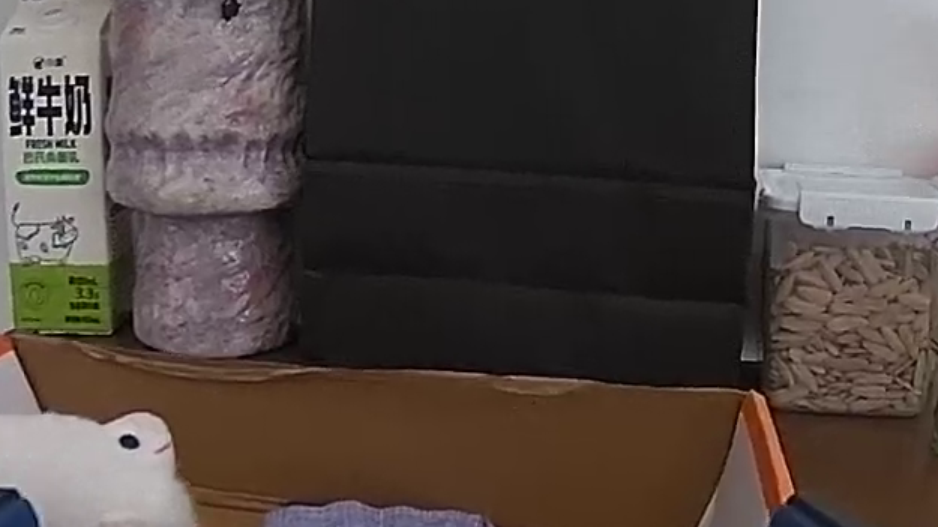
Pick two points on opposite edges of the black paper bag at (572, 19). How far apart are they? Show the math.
Actual size ~ 24.6 cm
Opposite edges: (314, 3), (756, 31)
Size in the image = sqrt((756 - 314)**2 + (31 - 3)**2) = 443 px
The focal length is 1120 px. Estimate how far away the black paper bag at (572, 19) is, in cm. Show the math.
Distance from the camera = focal length * actual size / size in the image = 1120 * 24.6 / 443 = 62.2 cm
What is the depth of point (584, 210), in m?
0.60
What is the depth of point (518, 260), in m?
0.62
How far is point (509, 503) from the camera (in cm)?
45.1
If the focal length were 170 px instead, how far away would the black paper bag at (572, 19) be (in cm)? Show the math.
Distance from the camera = focal length * actual size / size in the image = 170 * 24.6 / 443 = 9.4 cm
